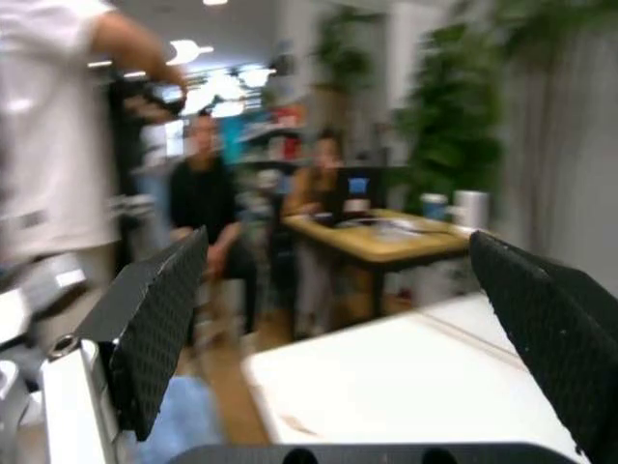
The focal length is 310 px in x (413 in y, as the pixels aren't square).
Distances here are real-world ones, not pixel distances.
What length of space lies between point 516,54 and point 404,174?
1032mm

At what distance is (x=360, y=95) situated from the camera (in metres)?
3.703

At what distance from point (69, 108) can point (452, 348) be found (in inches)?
41.93

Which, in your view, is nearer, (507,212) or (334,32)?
(507,212)

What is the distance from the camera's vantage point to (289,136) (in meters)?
2.970

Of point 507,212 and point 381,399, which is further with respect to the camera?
point 507,212

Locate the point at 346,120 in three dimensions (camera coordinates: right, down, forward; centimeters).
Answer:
(49.4, -103.7, 381.3)

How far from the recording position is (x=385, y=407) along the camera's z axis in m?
0.455

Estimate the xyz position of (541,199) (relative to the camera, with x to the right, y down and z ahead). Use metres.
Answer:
(1.626, -0.179, 2.139)

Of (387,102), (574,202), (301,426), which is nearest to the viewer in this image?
(301,426)

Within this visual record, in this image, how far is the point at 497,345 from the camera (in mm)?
590

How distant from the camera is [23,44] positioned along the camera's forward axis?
2.630ft

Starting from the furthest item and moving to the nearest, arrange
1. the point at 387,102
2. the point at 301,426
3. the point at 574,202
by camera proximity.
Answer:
the point at 387,102 → the point at 574,202 → the point at 301,426

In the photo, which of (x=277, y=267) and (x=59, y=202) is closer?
(x=59, y=202)

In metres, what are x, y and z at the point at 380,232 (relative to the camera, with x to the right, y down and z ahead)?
(0.344, -0.006, 1.433)

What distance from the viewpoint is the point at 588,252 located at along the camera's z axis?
2.028 meters

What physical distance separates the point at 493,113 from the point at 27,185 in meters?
2.679

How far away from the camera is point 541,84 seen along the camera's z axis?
2.059 metres

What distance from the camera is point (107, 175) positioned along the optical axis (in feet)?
3.159

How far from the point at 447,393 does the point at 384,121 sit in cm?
327.6

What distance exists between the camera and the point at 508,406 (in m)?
0.444

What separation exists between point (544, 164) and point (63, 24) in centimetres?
260.1

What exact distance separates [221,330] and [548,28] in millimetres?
2693
